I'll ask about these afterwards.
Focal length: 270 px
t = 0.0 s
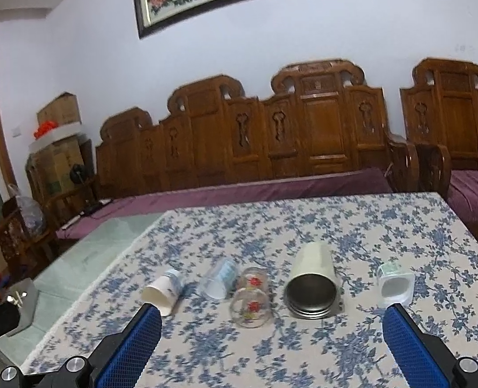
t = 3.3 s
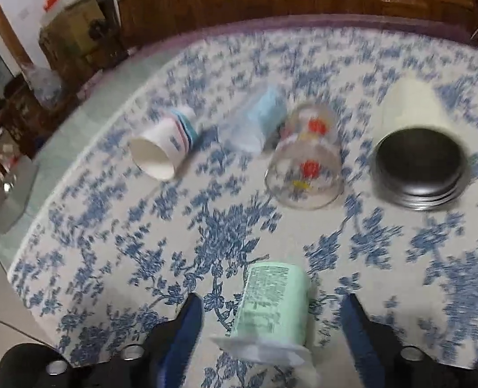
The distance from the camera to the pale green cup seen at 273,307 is 15.5cm.
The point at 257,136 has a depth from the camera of 31.6cm.
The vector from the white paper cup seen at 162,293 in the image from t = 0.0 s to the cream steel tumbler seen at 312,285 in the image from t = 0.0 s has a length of 27.6cm.
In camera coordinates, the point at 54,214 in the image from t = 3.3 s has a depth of 41.6cm.
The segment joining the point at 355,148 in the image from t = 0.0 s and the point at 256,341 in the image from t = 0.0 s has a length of 126.0cm.
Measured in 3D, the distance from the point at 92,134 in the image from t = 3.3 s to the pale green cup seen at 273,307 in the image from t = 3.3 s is 60.8cm.
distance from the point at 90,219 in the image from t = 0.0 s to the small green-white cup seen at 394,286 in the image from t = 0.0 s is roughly 179.9cm
